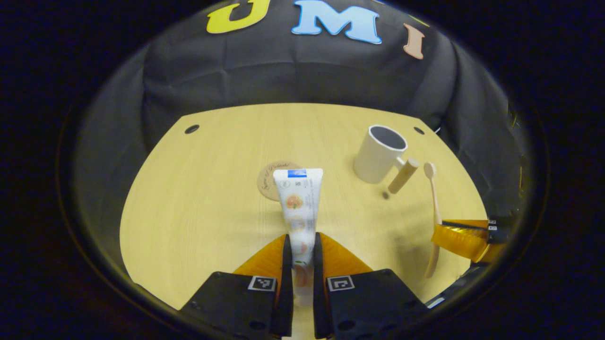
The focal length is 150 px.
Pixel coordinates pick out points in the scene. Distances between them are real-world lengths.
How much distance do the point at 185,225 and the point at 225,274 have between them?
22.3cm

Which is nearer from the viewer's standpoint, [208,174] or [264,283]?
[264,283]

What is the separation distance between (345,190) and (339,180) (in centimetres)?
2.7

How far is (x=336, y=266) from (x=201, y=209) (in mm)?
252

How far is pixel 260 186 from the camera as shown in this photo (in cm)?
26.9

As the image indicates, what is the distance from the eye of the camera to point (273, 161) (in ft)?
1.040

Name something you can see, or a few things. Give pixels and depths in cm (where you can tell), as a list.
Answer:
- toothpaste (299, 203): 11.1 cm
- coaster (270, 182)
- desktop (198, 203): 23.5 cm

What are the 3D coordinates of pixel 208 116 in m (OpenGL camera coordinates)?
(-0.358, 0.251, -0.467)

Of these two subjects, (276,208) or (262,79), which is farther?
(262,79)

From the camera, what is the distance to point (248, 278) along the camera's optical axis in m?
0.062

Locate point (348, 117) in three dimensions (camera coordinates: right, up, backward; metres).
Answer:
(0.166, 0.229, -0.487)

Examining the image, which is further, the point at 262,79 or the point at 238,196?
the point at 262,79

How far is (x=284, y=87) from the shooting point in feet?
1.882

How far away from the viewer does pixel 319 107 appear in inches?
20.65

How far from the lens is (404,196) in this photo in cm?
27.5

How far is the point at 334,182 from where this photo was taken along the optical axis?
11.41 inches

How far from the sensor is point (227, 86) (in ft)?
1.725

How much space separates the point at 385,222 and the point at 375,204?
46 millimetres
